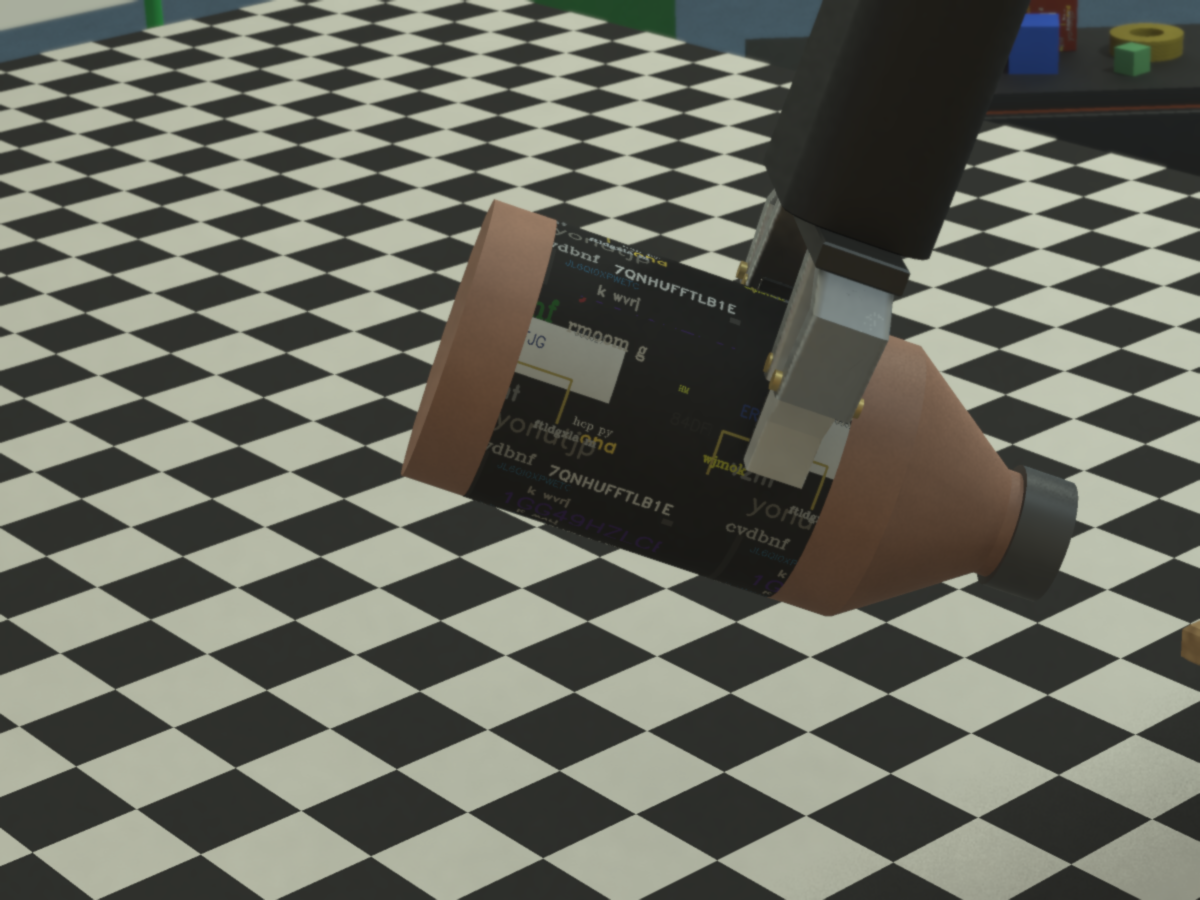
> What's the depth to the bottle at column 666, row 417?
61.4 cm.
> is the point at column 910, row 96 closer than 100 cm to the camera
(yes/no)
Yes.
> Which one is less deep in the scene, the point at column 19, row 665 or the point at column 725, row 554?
The point at column 725, row 554.
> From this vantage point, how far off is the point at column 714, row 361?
61.7 cm.
